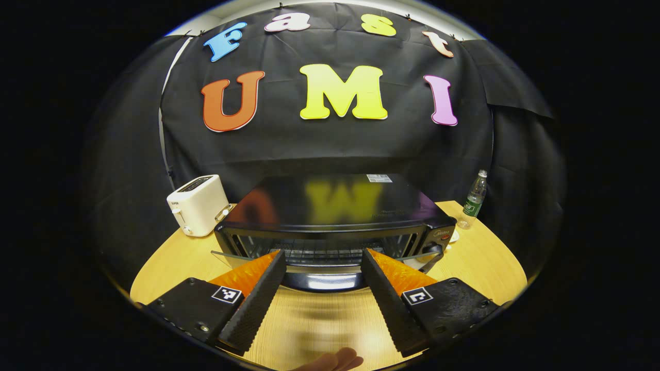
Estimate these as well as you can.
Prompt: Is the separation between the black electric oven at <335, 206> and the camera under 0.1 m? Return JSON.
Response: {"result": false}

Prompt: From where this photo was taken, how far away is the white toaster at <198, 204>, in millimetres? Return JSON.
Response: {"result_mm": 353}

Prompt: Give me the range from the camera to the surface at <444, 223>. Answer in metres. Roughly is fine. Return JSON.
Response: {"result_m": 0.16}

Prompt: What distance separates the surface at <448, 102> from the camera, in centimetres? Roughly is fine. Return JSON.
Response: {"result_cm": 48}

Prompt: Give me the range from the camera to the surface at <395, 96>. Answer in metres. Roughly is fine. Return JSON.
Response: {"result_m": 0.50}

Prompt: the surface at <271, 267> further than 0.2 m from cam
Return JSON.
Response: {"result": false}

